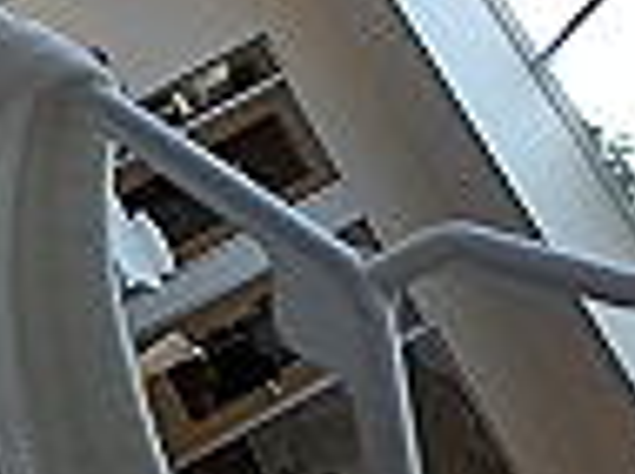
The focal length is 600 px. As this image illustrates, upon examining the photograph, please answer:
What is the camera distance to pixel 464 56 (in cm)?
348.5

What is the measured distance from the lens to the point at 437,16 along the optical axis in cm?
353.6

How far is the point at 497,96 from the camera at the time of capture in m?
3.44

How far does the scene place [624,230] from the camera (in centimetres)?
330.6
